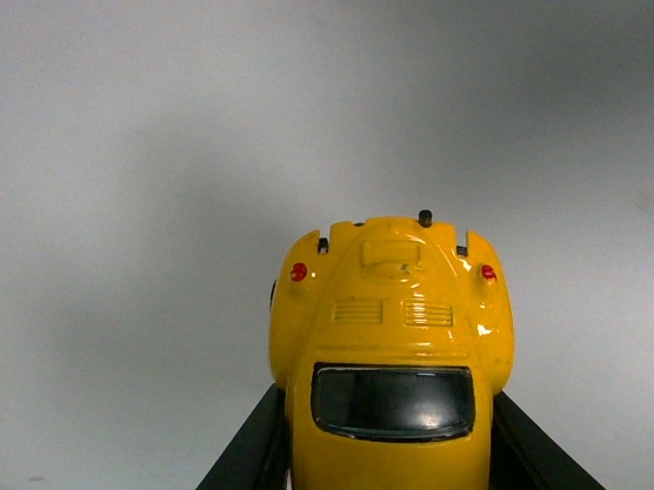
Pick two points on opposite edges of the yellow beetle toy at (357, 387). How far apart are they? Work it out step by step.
Physical size ≈ 4.0 cm
Opposite edges: (279, 387), (502, 387)
Size in the image = 502 - 279 = 223 px
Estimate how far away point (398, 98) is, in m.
0.265
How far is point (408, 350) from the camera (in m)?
0.075
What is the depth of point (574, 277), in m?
0.241
